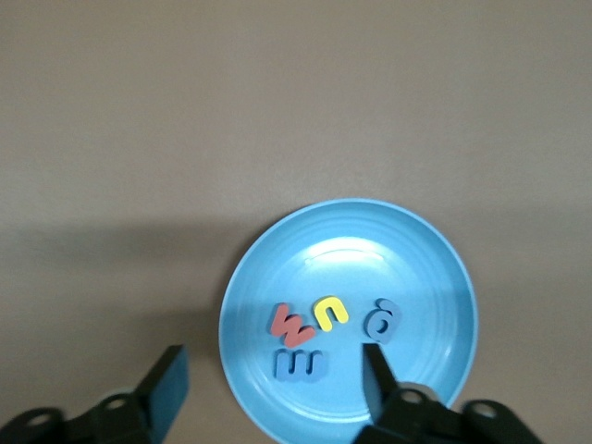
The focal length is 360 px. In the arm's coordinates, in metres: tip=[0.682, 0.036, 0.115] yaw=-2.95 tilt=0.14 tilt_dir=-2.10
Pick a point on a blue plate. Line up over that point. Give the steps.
Blue plate: pixel (363, 252)
Where the gripper would land: (269, 299)
Error right in the picture ≈ 0.076 m
Error up in the picture ≈ 0.035 m
Picture right, in the arm's axes = (cos(yaw), sin(yaw)) = (cos(-2.95), sin(-2.95)) = (-0.982, -0.190)
Picture up, in the arm's axes = (-sin(yaw), cos(yaw)) = (0.190, -0.982)
Move = error right × picture right + error up × picture up = 0.076 × (-0.982, -0.190) + 0.035 × (0.190, -0.982) = (-0.068, -0.049) m
Target = tip + move = (0.682, 0.036) + (-0.068, -0.049) = (0.614, -0.013) m
Length of the move = √((-0.068)² + (-0.049)²) = 0.084 m
Already lined up (within 0.02 m)? 0.084 ≥ 0.02, so no
